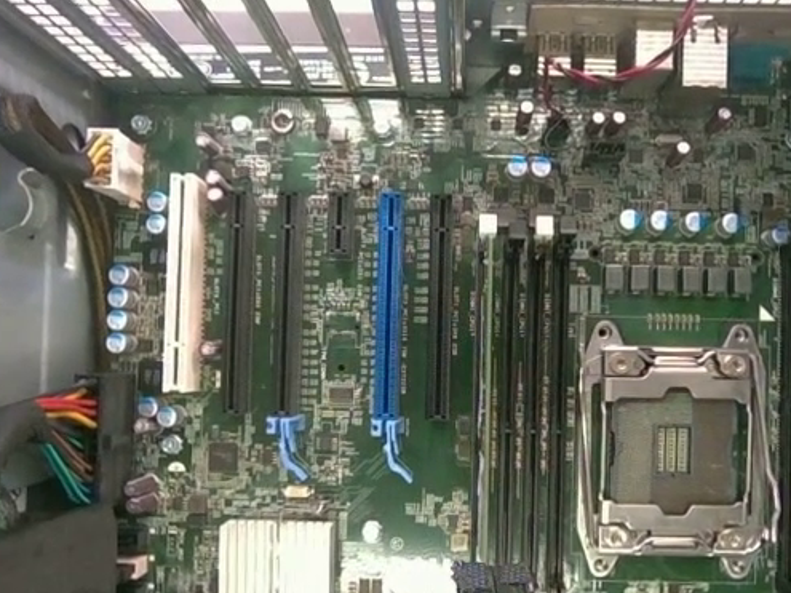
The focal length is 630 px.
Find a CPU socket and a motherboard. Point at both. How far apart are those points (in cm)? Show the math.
CPU socket: at (676, 477), depth: about 25.6 cm
Motherboard: at (502, 326), depth: about 25.9 cm
Offset across the image: about 9.4 cm
Depth offset = 25.9 - 25.6 = 0.3 cm
Straight-line distance = sqrt(offset across the image^2 + depth offset^2) = sqrt(9.4^2 + 0.3^2) = 9.4 cm
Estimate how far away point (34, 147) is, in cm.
20.1
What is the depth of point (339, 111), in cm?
26.3
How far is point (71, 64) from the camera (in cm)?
23.8
